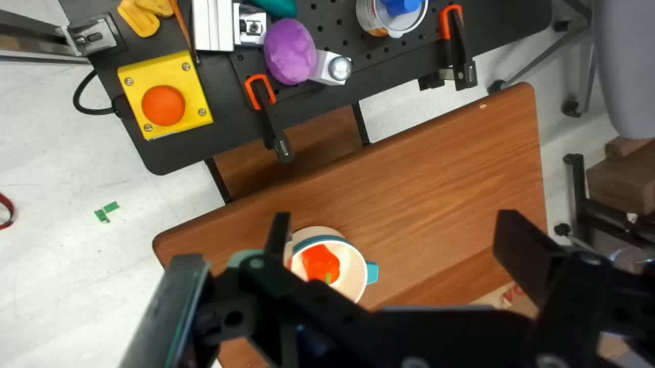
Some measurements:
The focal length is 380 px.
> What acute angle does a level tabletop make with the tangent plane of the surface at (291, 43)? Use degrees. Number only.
17
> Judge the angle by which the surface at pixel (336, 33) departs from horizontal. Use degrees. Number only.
1
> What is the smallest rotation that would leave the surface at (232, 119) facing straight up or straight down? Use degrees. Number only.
2
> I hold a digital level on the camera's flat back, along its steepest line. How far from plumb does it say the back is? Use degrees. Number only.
64
